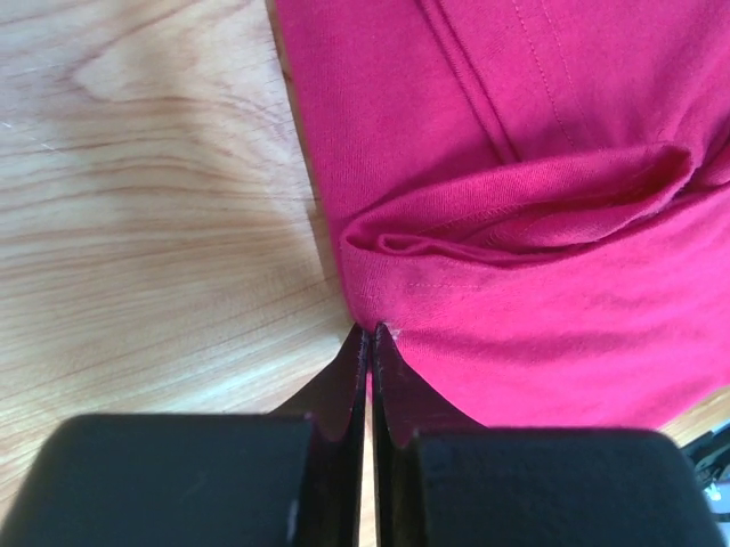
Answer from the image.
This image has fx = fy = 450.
quick check: the point at x=521, y=419 or the red cloth at pixel x=548, y=285 closer to cam? Answer in a sentence. -> Between the red cloth at pixel x=548, y=285 and the point at x=521, y=419, the nearer to the camera turns out to be the red cloth at pixel x=548, y=285.
Depth to the point at x=692, y=111, please. Tell me briefly. -> The point at x=692, y=111 sits 150 millimeters from the camera.
Depth of the point at x=91, y=221 from the viewer? Answer in a sentence. -> Along the camera's viewing axis, the point at x=91, y=221 is 100 millimeters out.
